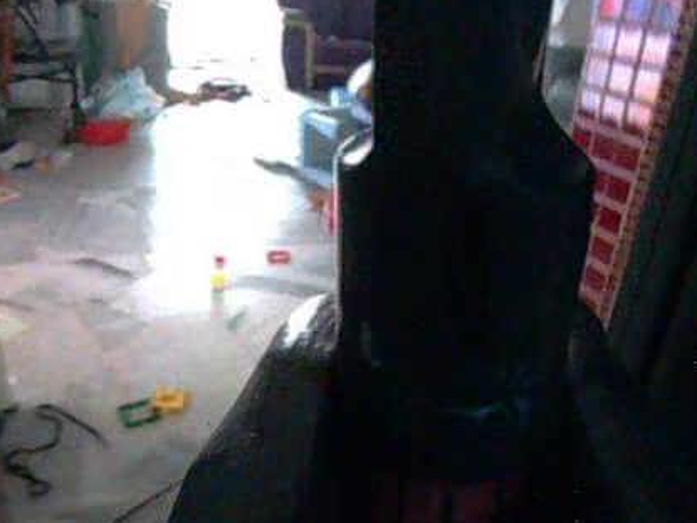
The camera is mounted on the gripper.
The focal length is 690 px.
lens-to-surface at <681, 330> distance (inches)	40.2
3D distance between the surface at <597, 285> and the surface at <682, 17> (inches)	15.1
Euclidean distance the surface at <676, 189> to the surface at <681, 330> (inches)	9.2
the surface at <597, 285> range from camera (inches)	40.2
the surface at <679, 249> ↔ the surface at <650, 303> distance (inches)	3.5
